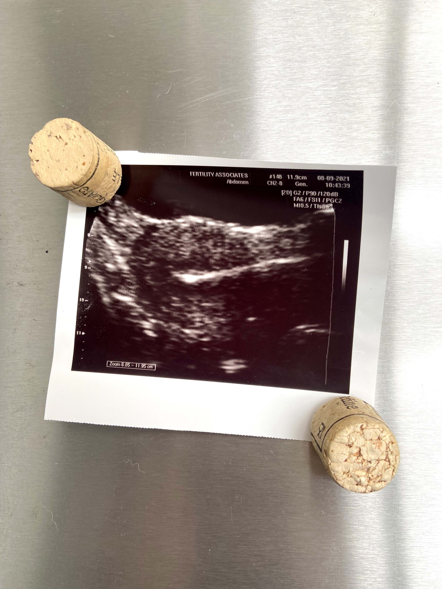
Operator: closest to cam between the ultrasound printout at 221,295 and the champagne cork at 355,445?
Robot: champagne cork
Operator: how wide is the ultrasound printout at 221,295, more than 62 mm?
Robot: Yes.
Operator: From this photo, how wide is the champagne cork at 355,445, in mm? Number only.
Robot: 21
